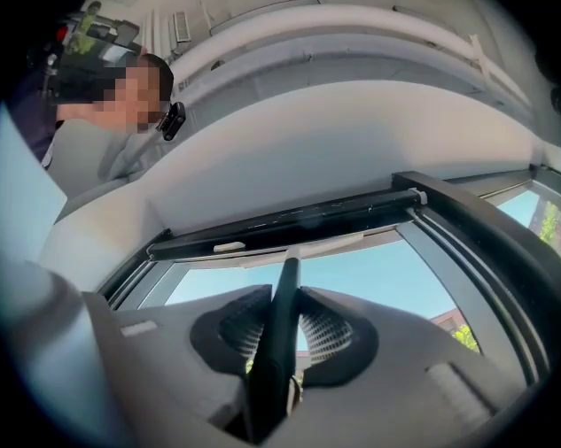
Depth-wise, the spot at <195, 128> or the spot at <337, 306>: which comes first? The spot at <337, 306>
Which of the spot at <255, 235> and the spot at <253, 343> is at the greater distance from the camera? The spot at <255, 235>
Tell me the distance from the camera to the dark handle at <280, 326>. 8.4 centimetres
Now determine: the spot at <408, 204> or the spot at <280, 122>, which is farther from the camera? The spot at <280, 122>
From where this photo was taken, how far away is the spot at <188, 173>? 35.3 centimetres
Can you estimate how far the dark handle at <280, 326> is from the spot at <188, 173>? 45.1 centimetres
